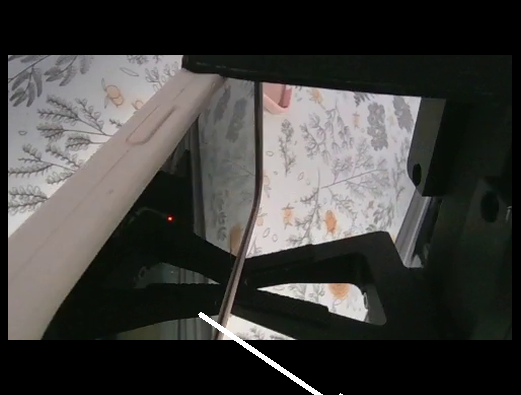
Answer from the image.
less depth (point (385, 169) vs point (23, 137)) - Point (23, 137).
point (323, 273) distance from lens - 6.8 in.
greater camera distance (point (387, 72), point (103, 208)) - Point (387, 72).
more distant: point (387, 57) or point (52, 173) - Point (52, 173).
